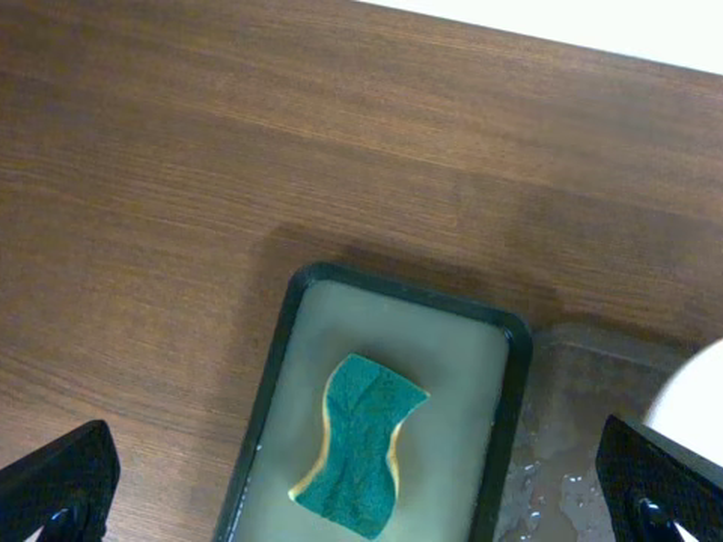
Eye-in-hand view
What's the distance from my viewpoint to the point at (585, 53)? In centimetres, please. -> 46.6 centimetres
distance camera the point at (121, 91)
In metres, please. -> 0.453 metres
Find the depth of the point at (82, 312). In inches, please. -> 16.0 inches
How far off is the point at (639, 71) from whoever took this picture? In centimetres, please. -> 46.2 centimetres
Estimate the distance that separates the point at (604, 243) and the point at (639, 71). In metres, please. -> 0.178 metres
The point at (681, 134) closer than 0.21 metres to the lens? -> no
